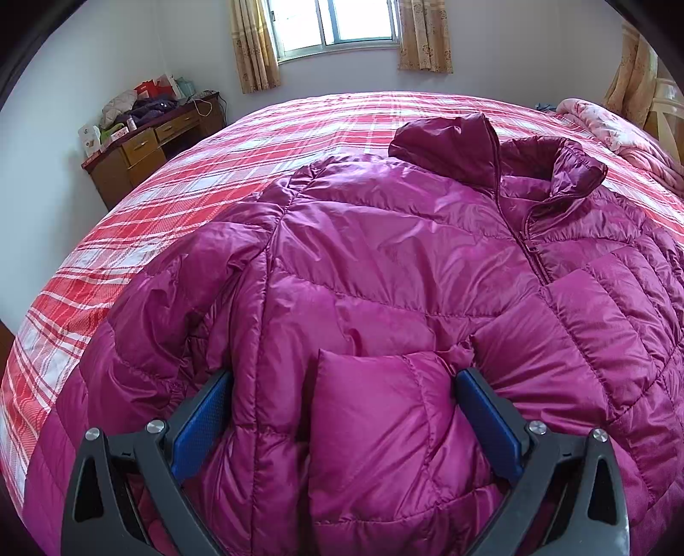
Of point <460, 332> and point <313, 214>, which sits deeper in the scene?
point <313, 214>
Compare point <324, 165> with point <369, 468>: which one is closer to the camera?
point <369, 468>
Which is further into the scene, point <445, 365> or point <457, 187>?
point <457, 187>
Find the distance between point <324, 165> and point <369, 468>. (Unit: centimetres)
approx. 20.5 cm
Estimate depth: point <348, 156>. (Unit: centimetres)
approx. 20.3 cm
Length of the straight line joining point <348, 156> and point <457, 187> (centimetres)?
approx. 9.5 cm
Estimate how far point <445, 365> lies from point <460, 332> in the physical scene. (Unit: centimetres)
approx. 1.8 cm
